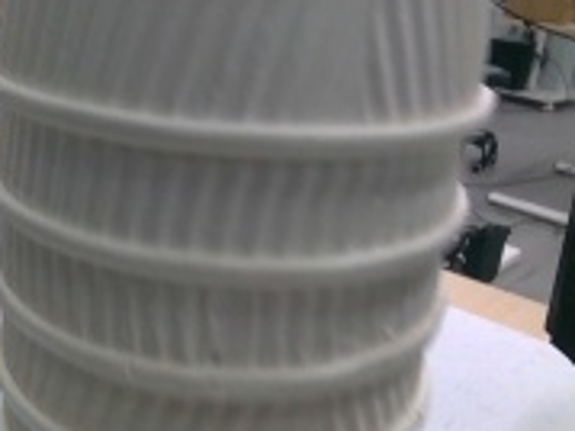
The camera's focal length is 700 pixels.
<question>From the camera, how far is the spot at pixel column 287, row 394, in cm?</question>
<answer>9.3cm from the camera.</answer>
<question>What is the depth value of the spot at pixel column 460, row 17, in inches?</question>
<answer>Maybe 3.6in.</answer>
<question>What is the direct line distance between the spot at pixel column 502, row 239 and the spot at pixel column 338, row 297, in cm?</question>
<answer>I get 211.6cm.</answer>
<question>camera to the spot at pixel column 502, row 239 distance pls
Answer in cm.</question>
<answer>Roughly 212.5cm from the viewpoint.</answer>
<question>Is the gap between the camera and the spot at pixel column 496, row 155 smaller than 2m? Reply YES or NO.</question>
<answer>NO</answer>
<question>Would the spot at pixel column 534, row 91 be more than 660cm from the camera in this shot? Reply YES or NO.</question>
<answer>NO</answer>
